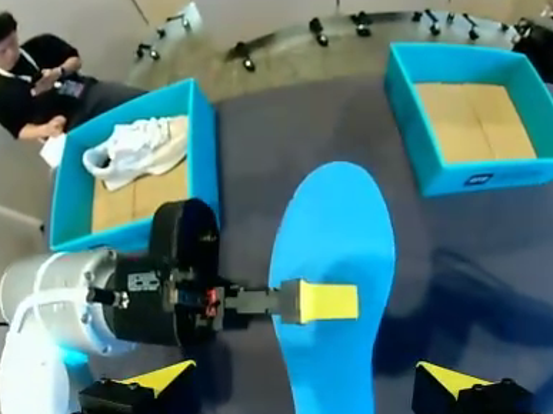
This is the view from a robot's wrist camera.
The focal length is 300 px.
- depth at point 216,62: 1.833 m
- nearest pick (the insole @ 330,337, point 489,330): the insole @ 330,337
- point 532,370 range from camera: 0.391 m
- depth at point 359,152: 0.607 m
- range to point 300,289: 0.176 m
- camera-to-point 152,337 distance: 0.182 m
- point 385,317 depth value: 0.496 m
